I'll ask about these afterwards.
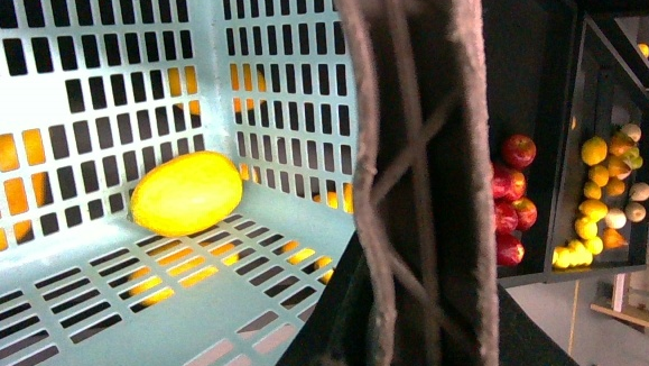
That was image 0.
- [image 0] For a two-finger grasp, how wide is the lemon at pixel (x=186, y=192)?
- around 5.5 cm
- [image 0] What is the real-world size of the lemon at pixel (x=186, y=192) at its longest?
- around 7.8 cm
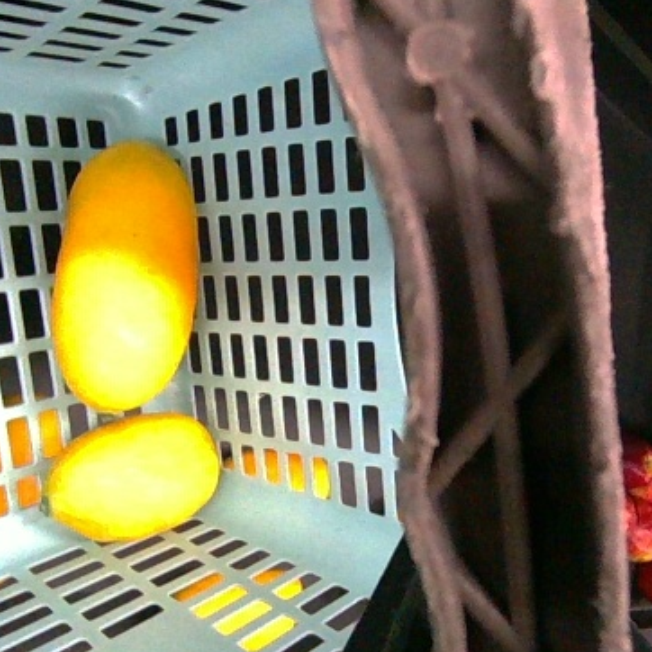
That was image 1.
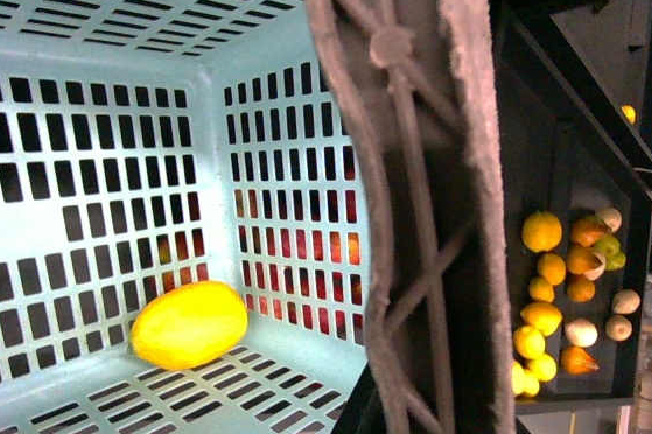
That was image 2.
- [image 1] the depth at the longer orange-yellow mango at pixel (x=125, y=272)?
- around 27.5 cm
